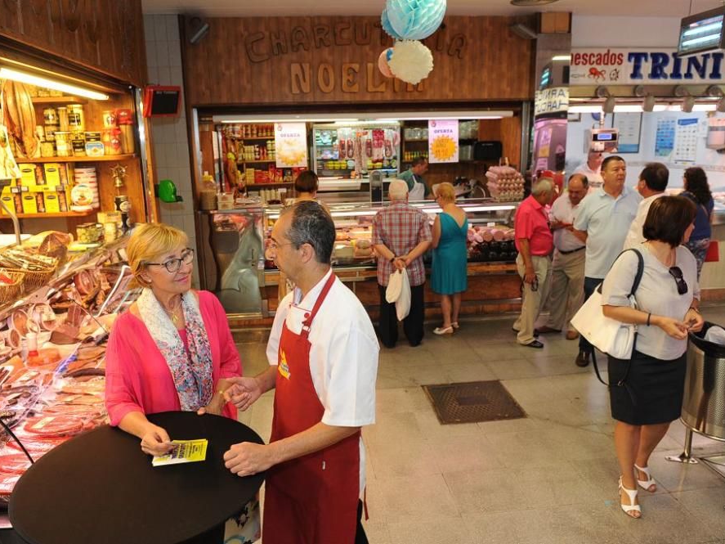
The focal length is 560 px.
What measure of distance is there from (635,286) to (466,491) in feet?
5.41

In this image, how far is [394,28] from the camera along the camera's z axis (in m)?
4.19

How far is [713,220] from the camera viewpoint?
24.4ft

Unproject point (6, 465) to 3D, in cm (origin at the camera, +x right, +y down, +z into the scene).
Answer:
(-154, 84, 238)

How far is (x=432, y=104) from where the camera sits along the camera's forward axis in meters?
7.66

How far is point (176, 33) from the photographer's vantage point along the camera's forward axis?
6.74m

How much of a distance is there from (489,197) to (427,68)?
3.73 meters

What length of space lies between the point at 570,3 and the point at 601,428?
520 centimetres

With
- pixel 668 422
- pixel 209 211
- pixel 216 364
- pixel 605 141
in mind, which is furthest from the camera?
pixel 605 141

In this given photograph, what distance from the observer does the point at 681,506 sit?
3.46 metres

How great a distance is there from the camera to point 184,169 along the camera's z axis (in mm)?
7097

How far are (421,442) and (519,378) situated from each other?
157 cm

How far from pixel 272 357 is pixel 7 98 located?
3.72 m

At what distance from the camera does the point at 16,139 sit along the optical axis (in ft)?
15.6

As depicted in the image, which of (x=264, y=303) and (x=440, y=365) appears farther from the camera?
(x=264, y=303)

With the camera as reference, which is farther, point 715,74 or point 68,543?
point 715,74

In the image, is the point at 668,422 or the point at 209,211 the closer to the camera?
the point at 668,422

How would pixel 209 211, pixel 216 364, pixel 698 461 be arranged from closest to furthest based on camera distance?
1. pixel 216 364
2. pixel 698 461
3. pixel 209 211

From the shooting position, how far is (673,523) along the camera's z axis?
3.31m

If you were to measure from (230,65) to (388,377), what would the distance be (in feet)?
14.3

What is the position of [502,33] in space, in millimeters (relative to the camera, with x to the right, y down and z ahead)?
(1831, -3120, 7376)

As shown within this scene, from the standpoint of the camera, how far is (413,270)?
605 centimetres

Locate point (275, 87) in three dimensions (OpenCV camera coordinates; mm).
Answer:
(-1105, -2343, 7081)
